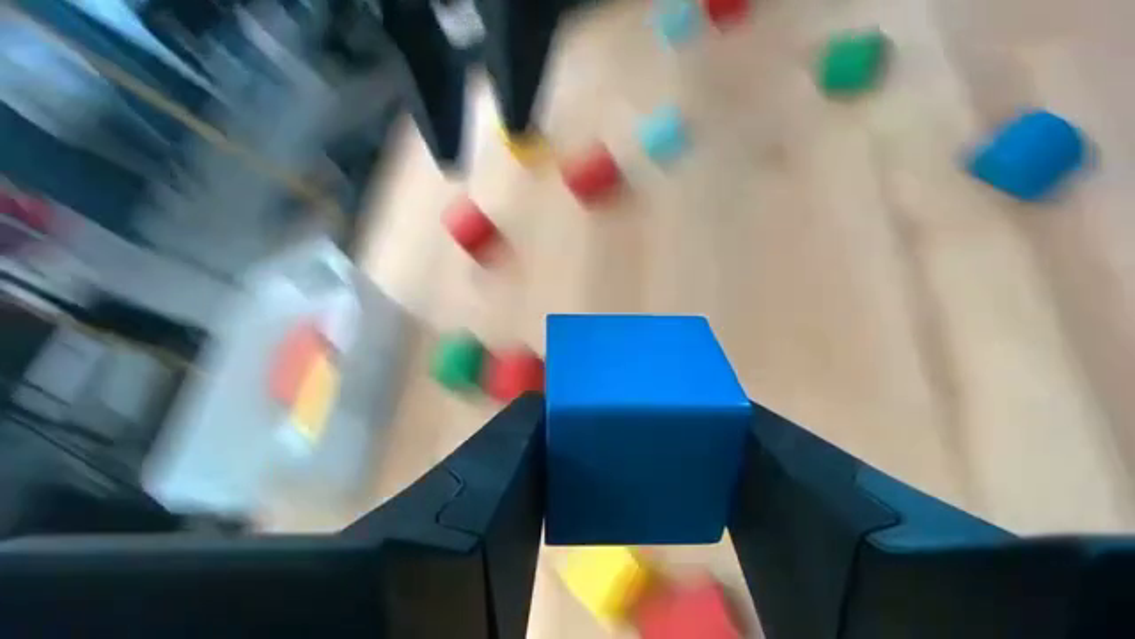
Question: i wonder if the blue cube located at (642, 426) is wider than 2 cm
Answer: yep

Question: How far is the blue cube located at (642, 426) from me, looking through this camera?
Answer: 8.5 cm

